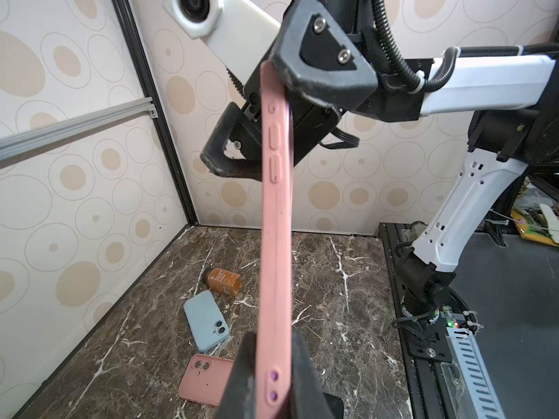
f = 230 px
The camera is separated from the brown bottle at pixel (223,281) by 601mm.
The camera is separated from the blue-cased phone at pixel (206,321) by 547mm.
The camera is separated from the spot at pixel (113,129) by 647mm.
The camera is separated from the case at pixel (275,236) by 82mm.
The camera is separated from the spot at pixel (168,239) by 870mm.
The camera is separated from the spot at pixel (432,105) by 271mm.
